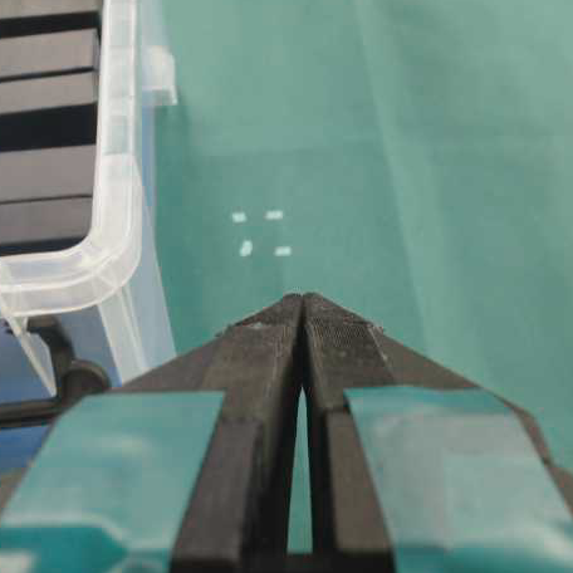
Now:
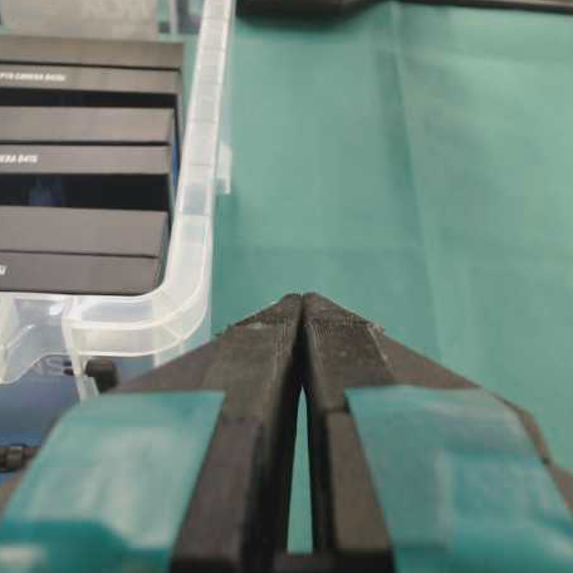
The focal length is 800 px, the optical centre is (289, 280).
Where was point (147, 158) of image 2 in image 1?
[73, 88]
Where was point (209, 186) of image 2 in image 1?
[131, 118]
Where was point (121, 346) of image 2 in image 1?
[58, 302]
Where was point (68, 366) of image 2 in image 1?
[7, 326]
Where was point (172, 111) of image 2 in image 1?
[95, 31]
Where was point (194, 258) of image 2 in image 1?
[121, 200]
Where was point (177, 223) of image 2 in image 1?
[100, 163]
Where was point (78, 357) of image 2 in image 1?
[15, 318]
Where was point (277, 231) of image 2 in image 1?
[230, 139]
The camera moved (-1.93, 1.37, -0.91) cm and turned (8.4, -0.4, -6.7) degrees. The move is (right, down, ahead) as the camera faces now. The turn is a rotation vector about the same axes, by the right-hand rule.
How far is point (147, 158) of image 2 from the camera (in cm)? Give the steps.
Match in image 1: (73, 88)
Lens distortion: small
Corrected for the turn = (73, 88) rotated by (-8.4, 0.4, 6.7) degrees = (101, 186)
Shift in x = 101 - 147 = -46 px
Pixels from centre = 101 - 289 = -188 px
Depth = (focal length · move right - pixels from centre · move ahead) / shift = (800 · (-1.93) - (-188) · (-0.91)) / (-46) = (-1544 - 171.08) / (-46) = -1715.08 / (-46) = 37.3 cm
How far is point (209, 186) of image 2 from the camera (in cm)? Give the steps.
Match in image 1: (131, 118)
Lens distortion: small
Corrected for the turn = (131, 118) rotated by (-8.4, 0.4, 6.7) degrees = (153, 221)
Shift in x = 153 - 209 = -56 px
Pixels from centre = 153 - 289 = -136 px
Depth = (focal length · move right - pixels from centre · move ahead) / shift = (800 · (-1.93) - (-136) · (-0.91)) / (-56) = (-1544 - 123.76) / (-56) = -1667.76 / (-56) = 29.8 cm
